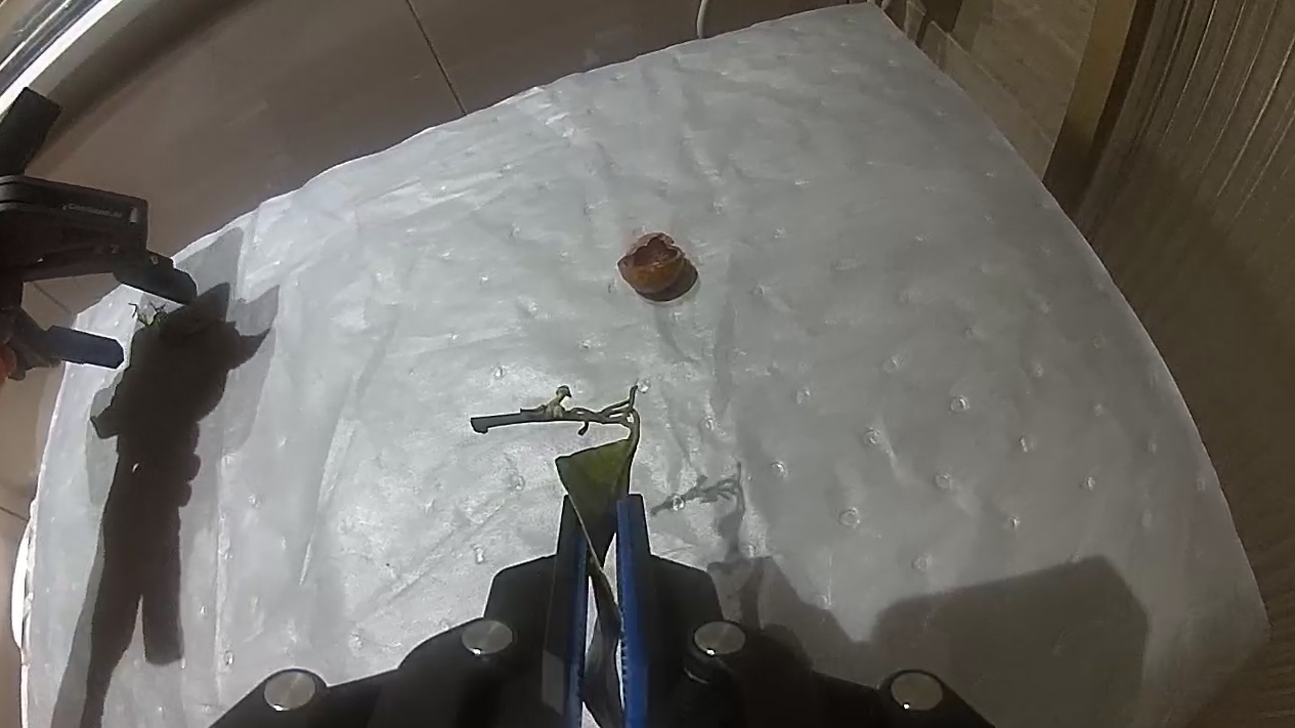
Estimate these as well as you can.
The green leaf scrap and the brown nut shell: which one is nearer to the camera? Answer in a sentence. Looking at the green leaf scrap and the brown nut shell, the camera sits closer to the green leaf scrap.
How far should the jaws open to grab the brown nut shell? Answer in a sentence. The physical width of the brown nut shell comes out to 1.0 in.
What distance separates the white dimpled sheet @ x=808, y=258 from the pale twig @ x=552, y=414? Answer in a sentence. Measured in 3D, the distance from the white dimpled sheet to the pale twig is 4.4 in.
